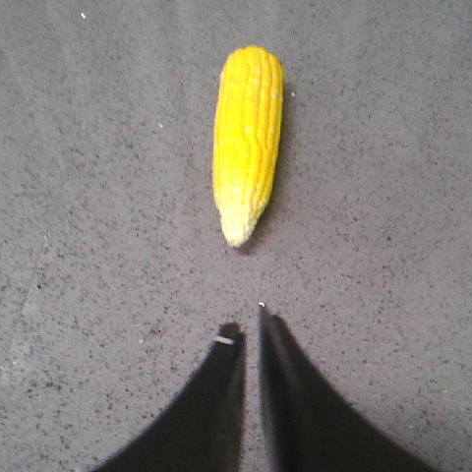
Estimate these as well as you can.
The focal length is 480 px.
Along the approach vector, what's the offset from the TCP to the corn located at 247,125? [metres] Around 0.249 m
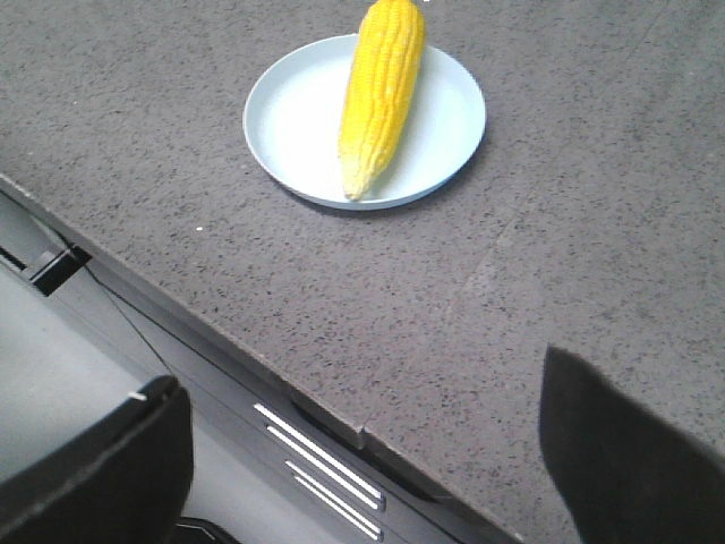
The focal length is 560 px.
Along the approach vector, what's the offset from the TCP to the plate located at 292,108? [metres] Around 0.371 m
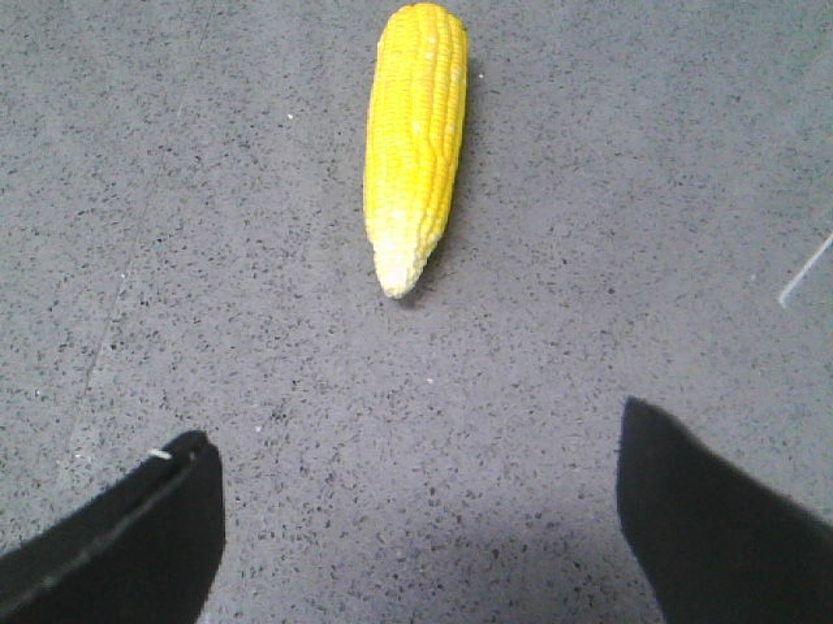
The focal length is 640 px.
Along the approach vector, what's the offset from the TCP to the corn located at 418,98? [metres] Around 0.239 m
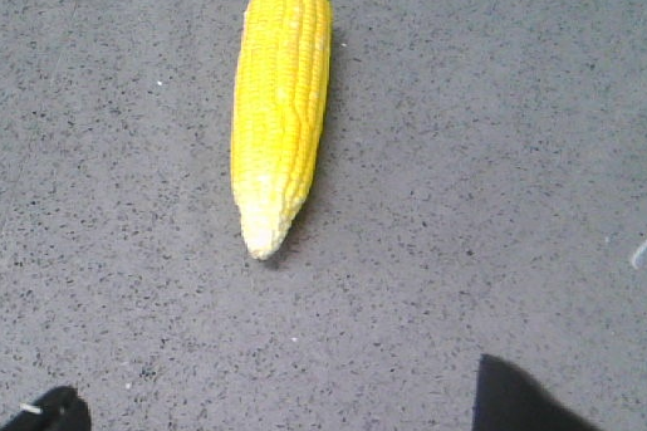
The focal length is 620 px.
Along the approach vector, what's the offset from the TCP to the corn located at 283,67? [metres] Around 0.238 m
